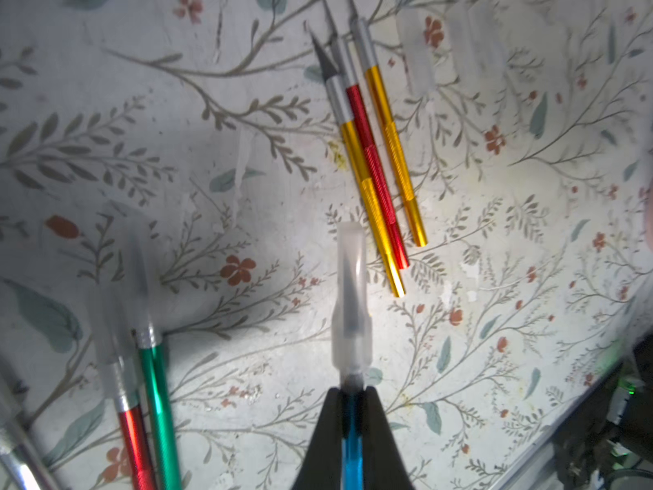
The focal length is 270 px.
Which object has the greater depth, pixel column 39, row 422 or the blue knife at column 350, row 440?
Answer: Pixel column 39, row 422, by depth.
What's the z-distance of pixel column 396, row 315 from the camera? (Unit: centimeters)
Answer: Somewhere near 16.0 centimeters.
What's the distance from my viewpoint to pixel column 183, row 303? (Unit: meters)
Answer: Approximately 0.121 meters.
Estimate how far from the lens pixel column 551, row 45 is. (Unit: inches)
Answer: 7.3 inches.
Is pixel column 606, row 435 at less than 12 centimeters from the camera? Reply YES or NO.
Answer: NO
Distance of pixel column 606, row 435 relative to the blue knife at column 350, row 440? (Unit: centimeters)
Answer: About 33.8 centimeters.
